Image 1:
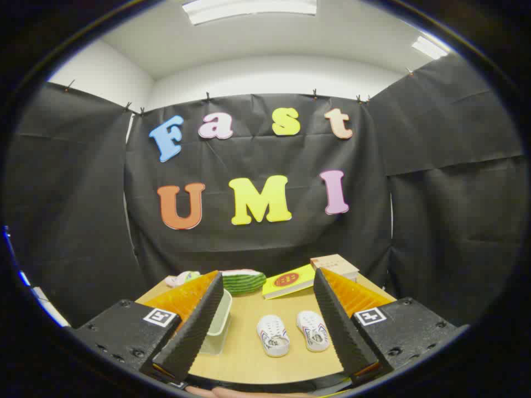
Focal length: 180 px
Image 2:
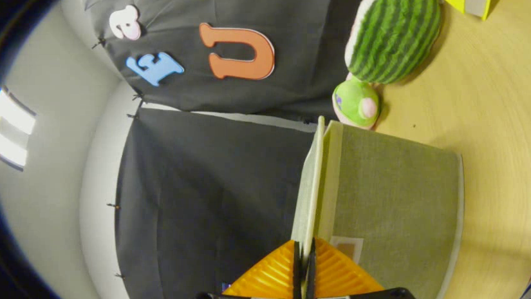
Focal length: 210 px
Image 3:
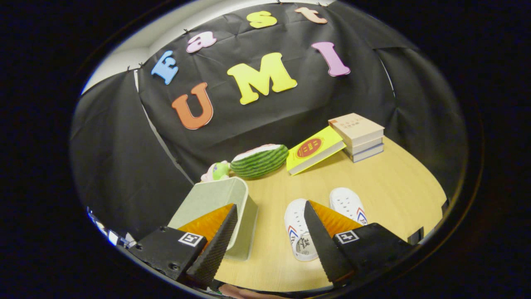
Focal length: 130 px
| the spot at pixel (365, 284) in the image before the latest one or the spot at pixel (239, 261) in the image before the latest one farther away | the spot at pixel (239, 261) in the image before the latest one |
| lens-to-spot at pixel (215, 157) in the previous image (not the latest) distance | 43.3 inches |
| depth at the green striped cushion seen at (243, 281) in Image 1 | 29.1 inches |
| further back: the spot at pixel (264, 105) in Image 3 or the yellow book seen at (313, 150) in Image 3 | the spot at pixel (264, 105) in Image 3 |
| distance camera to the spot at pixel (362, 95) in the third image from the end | 45.8 inches |
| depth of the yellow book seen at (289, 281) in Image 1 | 30.0 inches |
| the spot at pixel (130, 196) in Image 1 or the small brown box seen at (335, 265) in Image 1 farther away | the spot at pixel (130, 196) in Image 1 |
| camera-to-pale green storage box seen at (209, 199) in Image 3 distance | 19.2 inches |
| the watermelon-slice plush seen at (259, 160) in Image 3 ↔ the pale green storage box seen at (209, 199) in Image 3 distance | 11.7 inches |
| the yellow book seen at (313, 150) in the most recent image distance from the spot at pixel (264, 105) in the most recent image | 16.2 inches |
